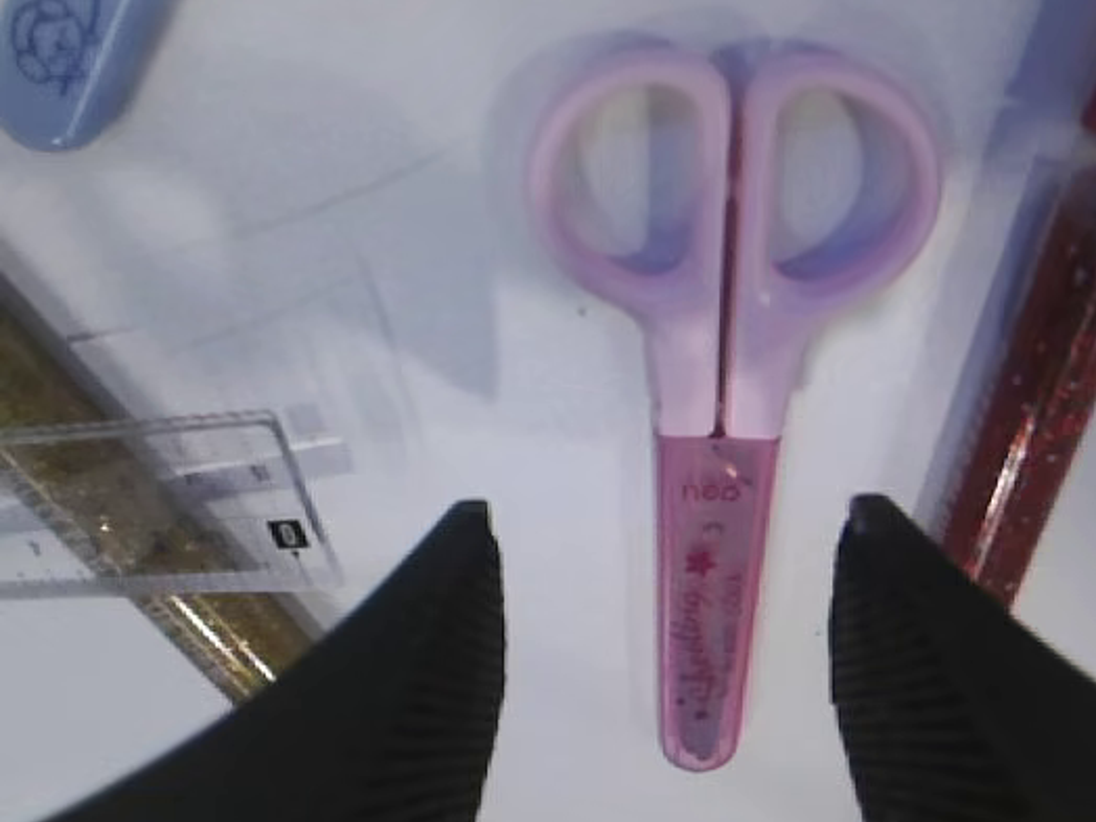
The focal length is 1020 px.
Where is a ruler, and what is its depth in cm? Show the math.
Pixel: (174, 507)
Endpoints: (166, 419), (170, 592)
Apparent size = √((170 - 166)² + (592 - 419)²) = 173 px
True size ≈ 2.5 cm
Depth = focal length × true size / apparent size = 1020 × 2.5 / 173 = 14.7 cm
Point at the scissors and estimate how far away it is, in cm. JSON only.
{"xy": [733, 310], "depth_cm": 13.8}
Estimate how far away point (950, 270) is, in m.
0.142
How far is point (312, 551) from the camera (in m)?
0.142
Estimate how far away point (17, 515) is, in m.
0.149
